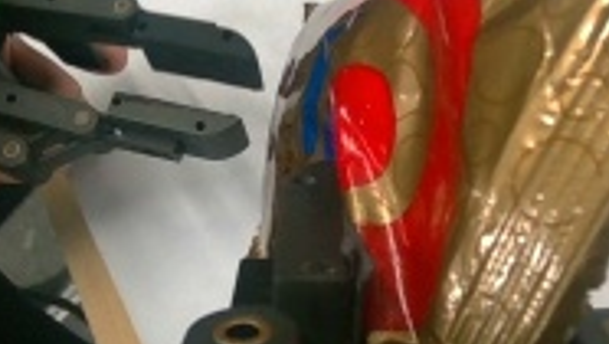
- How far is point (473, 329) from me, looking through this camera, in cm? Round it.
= 7
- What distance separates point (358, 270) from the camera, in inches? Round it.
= 3
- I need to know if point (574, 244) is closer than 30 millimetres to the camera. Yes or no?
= no
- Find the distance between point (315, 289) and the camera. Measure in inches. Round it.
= 3
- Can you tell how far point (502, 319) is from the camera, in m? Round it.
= 0.07
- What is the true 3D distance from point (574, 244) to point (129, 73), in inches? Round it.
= 12
